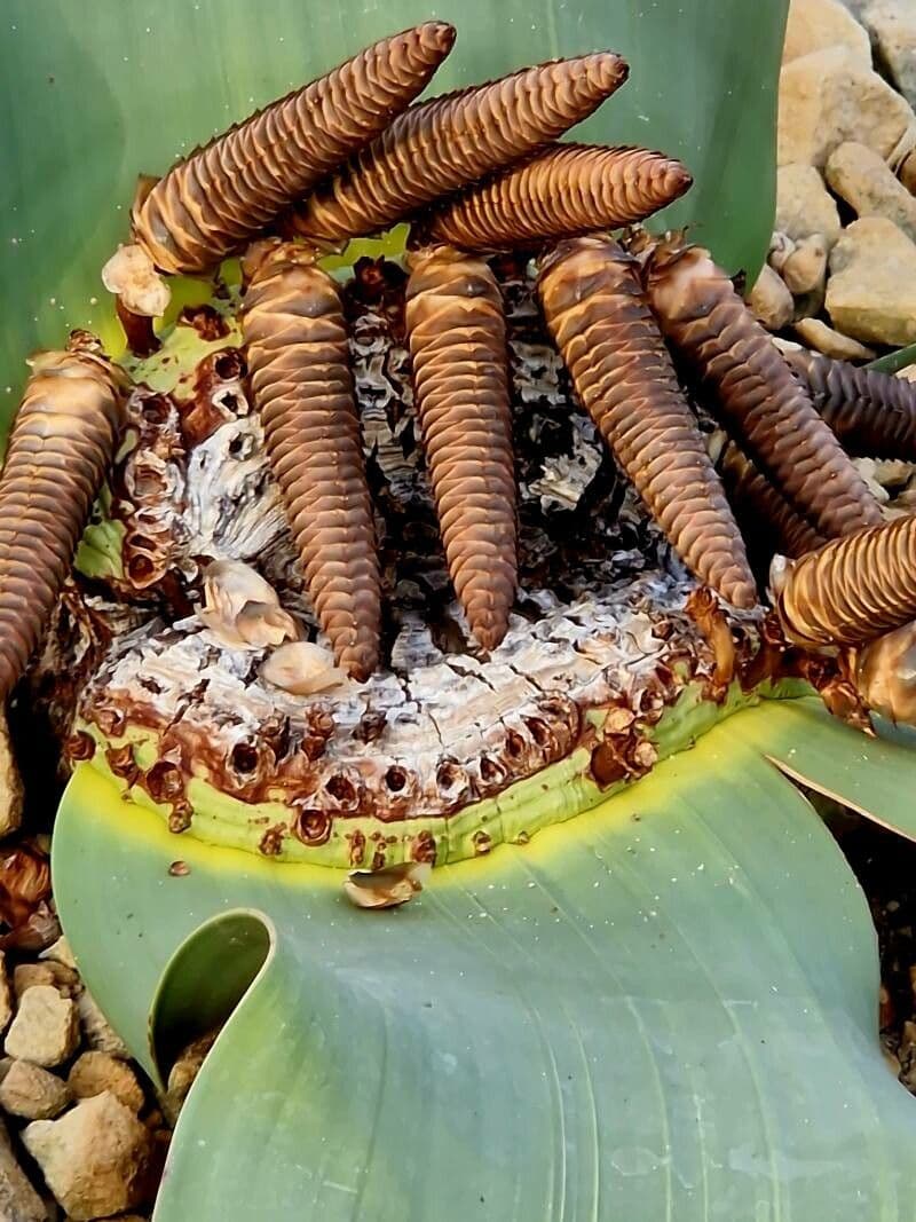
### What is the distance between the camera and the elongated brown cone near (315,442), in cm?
It's roughly 28.6 cm from the lens.

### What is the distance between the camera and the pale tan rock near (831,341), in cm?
It's roughly 44.8 cm from the lens.

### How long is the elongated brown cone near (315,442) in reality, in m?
It measures roughly 0.064 m.

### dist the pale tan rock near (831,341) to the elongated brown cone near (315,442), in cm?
The distance is about 19.6 cm.

